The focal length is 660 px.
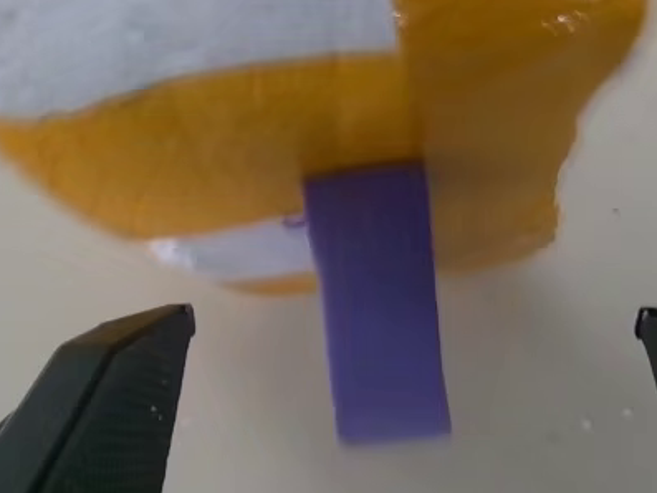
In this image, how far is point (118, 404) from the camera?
7.5 centimetres

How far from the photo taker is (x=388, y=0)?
2.69 inches

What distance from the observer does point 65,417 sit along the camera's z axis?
0.220ft

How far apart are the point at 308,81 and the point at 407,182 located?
0.026 meters

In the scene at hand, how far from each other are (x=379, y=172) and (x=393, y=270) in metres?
0.015

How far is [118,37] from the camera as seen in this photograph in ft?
0.242

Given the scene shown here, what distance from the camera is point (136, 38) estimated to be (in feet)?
0.240

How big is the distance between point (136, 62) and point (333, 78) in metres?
0.022

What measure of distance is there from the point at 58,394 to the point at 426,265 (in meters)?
0.054

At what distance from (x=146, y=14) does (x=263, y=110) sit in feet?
0.059

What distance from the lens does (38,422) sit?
6.7 cm

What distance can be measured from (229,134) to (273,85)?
12mm

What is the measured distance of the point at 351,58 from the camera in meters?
0.075

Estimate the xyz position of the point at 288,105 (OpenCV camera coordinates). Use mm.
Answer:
(-5, -17, 82)

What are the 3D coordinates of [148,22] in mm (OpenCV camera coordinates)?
(-19, -24, 71)

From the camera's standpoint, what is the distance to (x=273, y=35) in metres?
0.071

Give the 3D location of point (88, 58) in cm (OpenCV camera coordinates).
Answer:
(-2.7, -2.2, 7.7)

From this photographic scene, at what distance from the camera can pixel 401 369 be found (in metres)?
0.102
